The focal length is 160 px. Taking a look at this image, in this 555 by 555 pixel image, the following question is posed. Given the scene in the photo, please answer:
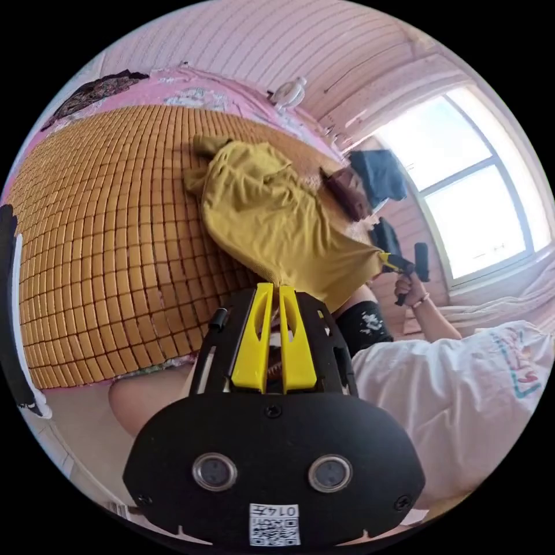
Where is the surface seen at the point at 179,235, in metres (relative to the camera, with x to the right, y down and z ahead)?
(-0.181, -0.086, 0.257)

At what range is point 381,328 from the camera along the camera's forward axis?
39.4 centimetres

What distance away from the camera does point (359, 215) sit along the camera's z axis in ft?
2.134

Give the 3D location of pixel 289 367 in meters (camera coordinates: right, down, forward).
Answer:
(0.005, 0.037, 0.066)

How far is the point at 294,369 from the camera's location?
0.065 meters

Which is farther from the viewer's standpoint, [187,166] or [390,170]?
[390,170]

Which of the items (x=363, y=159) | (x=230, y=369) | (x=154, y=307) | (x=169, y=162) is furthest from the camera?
(x=363, y=159)

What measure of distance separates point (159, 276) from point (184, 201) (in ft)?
0.530

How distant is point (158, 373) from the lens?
0.204m

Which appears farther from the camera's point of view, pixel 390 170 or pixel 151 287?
pixel 390 170

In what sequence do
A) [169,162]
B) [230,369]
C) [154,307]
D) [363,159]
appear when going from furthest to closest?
[363,159]
[169,162]
[154,307]
[230,369]

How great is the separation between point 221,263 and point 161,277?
11.2 cm

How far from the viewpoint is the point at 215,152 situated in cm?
31.3

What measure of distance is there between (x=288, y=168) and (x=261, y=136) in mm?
227

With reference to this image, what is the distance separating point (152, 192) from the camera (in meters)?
0.233

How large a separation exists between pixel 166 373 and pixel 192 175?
0.404 metres

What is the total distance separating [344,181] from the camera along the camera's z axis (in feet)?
1.947

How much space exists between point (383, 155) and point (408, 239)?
3.664 feet

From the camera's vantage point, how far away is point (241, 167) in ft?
1.050

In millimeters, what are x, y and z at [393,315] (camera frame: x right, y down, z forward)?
(1319, 381, 1570)

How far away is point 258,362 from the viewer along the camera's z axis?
0.067 meters

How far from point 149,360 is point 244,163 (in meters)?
0.443

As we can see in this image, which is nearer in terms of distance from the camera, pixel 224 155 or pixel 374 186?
pixel 224 155
